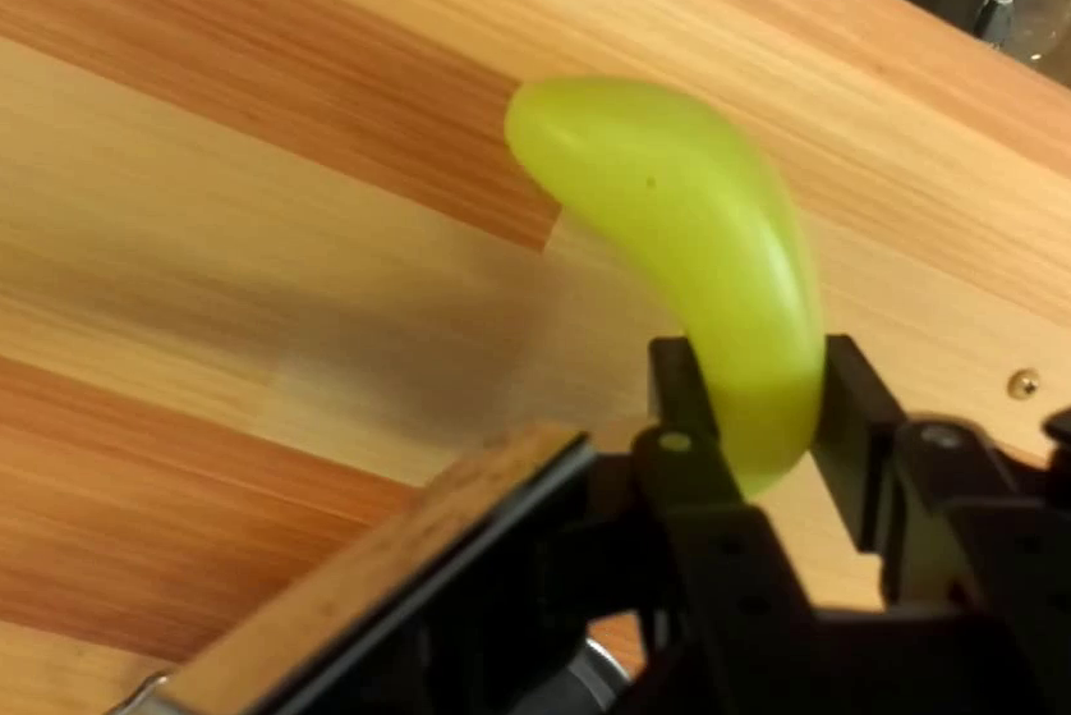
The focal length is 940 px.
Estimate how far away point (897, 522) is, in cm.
10.1
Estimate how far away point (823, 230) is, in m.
0.21
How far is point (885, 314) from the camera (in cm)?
21.6
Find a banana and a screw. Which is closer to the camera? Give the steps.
Banana: at (703, 202), depth ≈ 14.5 cm
Screw: at (1024, 384), depth ≈ 22.9 cm
Depths: 14.5 < 22.9
Closer: banana
